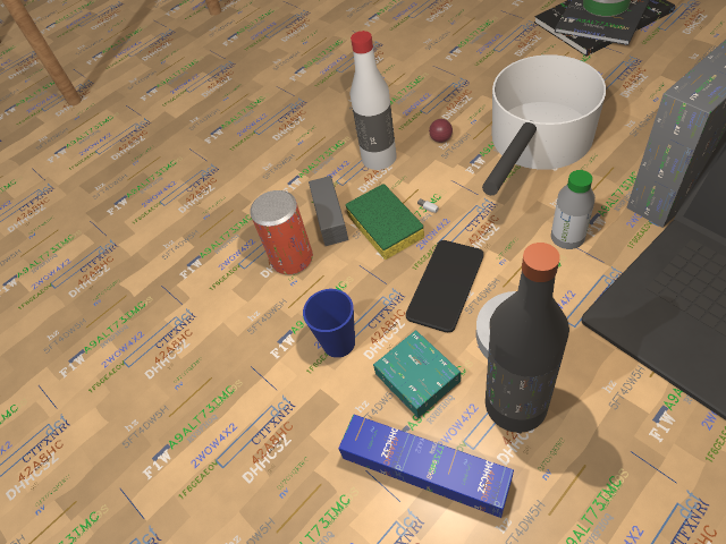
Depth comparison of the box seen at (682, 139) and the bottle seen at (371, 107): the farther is the bottle.
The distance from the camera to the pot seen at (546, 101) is 41.9 inches.
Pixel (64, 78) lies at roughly 47.5 inches from the camera.
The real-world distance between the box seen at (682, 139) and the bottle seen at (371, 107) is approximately 16.8 inches.
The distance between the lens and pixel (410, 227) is 35.7 inches.
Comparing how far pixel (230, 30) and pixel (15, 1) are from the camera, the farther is pixel (230, 30).
